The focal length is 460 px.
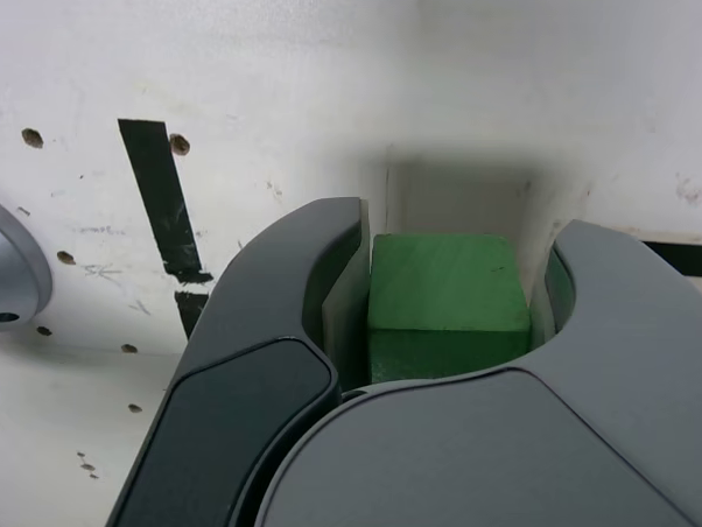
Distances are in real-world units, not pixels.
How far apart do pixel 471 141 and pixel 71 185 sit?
18.0 cm

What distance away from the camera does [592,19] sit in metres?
0.15

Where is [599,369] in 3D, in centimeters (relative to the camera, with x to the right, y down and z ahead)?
(3.5, 1.5, 6.4)

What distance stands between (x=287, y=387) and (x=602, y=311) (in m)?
0.05

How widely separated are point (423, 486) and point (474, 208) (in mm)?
160

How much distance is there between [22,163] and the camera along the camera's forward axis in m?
0.20

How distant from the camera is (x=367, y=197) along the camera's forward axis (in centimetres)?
20.0

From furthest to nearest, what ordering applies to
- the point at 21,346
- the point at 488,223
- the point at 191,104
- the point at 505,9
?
the point at 21,346 → the point at 488,223 → the point at 191,104 → the point at 505,9

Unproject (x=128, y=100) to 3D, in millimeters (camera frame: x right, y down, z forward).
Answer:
(-89, -65, 182)

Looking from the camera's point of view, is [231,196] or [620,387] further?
[231,196]

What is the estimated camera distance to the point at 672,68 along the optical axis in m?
0.16

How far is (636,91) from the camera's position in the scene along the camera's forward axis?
16.2cm

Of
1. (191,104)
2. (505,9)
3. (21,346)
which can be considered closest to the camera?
(505,9)

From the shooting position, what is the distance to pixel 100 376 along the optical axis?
0.30m

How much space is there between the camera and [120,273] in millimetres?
243

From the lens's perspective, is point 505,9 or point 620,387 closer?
point 620,387

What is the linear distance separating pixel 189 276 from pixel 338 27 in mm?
146

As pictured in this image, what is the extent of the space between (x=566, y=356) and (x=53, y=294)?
278mm

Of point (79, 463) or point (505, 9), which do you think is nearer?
point (505, 9)

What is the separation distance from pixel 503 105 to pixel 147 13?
5.25 inches

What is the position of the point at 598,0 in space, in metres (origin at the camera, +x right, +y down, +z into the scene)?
(0.081, -0.086, 0.145)

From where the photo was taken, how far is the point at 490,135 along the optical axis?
0.18 metres

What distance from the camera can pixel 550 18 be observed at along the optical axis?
0.491 feet
